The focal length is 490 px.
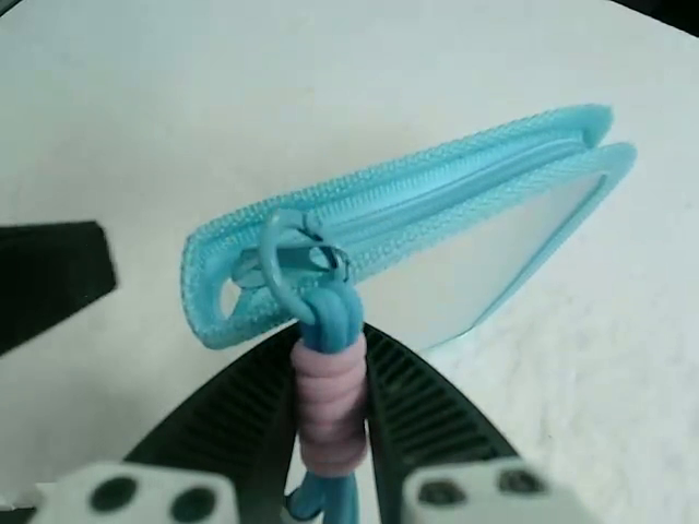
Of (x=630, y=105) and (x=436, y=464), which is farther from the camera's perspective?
(x=630, y=105)

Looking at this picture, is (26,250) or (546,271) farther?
(546,271)

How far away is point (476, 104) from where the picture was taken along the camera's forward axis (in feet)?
1.253

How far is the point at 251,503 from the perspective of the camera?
0.080 meters

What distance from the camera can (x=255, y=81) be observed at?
0.416m

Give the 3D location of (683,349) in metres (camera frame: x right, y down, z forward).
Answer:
(0.194, 0.052, 0.295)

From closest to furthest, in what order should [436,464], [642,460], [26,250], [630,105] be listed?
[436,464] < [26,250] < [642,460] < [630,105]

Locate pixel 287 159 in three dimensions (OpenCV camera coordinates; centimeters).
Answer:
(-5.5, -7.9, 38.1)

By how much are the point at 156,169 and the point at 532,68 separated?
30.7 centimetres

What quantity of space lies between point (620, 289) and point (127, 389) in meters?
0.324

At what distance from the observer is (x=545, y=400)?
29.2cm

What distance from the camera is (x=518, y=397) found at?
0.966ft

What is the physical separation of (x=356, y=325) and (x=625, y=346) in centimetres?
25.2

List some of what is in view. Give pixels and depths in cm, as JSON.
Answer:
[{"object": "pouch", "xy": [437, 229], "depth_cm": 13.0}]

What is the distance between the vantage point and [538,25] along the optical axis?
1.329 ft

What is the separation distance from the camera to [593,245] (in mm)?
327

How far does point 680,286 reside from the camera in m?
0.311
